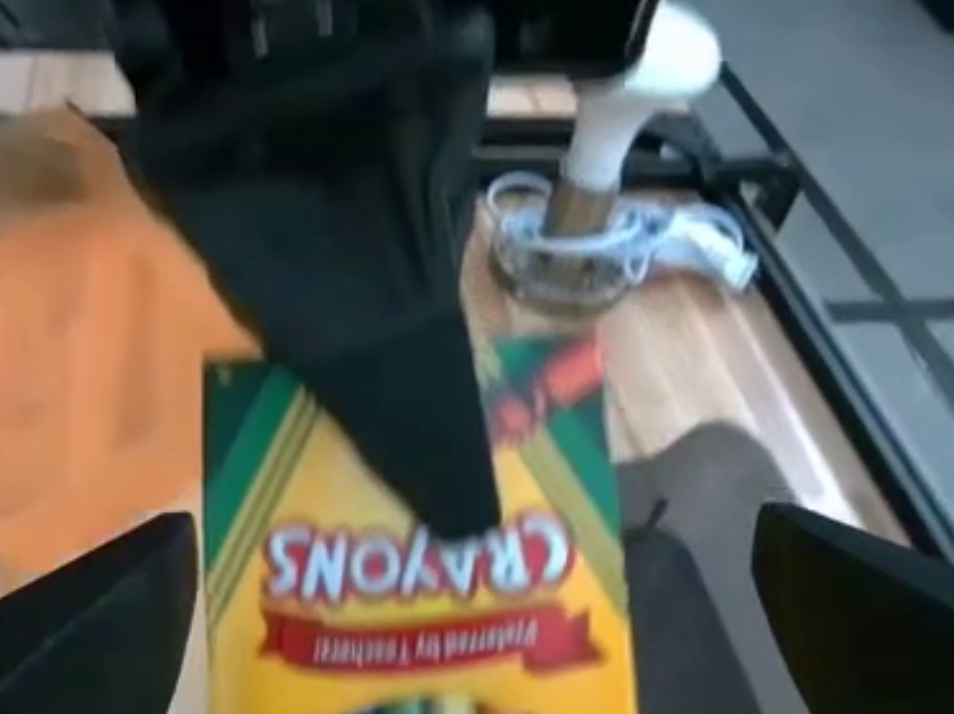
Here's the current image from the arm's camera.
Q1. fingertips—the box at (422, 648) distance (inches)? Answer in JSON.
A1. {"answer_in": 1.3}

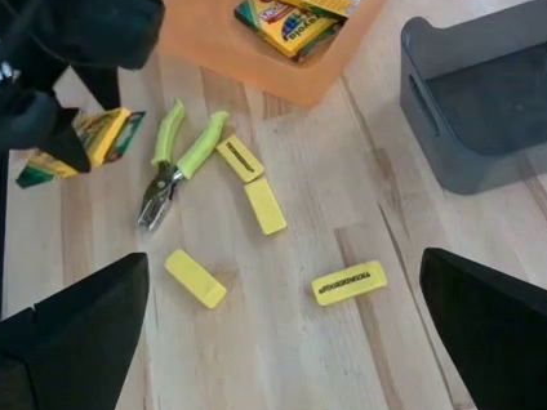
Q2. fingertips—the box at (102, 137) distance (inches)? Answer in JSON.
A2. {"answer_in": 11.5}

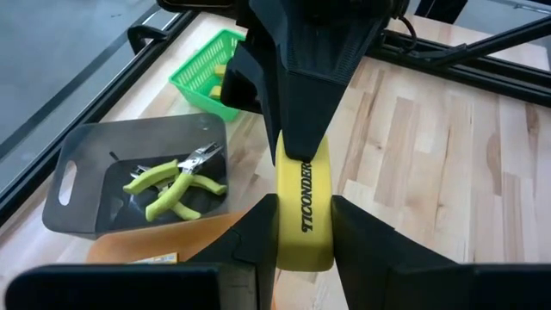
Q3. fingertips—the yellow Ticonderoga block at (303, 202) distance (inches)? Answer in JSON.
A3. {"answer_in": 0.5}

